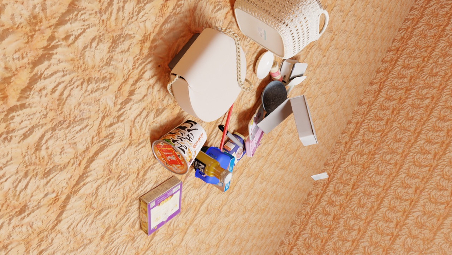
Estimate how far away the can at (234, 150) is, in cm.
125.7
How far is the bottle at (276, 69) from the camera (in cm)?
125.9
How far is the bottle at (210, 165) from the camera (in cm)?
98.7
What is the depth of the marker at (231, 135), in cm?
117.5
